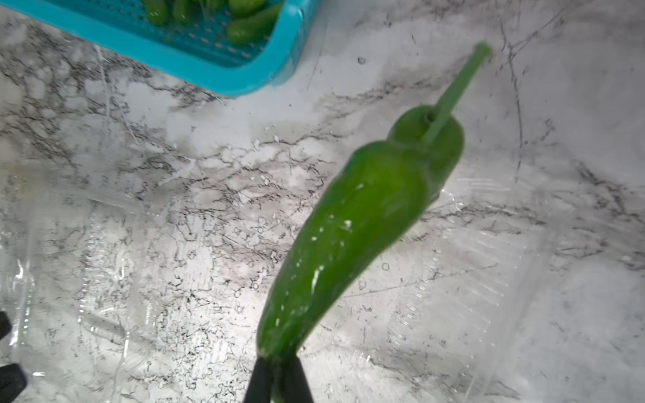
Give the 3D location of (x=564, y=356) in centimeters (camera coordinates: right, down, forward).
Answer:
(16.2, 9.9, 22.8)

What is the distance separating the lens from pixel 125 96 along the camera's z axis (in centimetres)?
28.0

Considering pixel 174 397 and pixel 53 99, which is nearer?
pixel 174 397

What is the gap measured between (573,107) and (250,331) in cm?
28.9

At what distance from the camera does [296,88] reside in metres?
0.255

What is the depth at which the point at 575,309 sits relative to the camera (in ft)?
0.748

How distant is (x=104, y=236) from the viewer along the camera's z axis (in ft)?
0.926

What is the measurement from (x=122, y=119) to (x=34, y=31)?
16.7cm

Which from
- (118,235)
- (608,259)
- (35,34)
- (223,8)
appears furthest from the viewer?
(35,34)

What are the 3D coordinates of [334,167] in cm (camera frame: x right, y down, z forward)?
(0.8, -2.6, 25.0)

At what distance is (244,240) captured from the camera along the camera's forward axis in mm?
260

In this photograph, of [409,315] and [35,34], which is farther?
[35,34]

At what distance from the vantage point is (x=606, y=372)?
0.737 ft

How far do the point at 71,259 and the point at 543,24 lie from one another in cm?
46.5

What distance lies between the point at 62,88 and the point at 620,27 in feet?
1.601

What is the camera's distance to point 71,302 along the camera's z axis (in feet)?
0.941

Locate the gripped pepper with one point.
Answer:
(351, 234)

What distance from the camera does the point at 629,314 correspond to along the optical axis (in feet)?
0.735
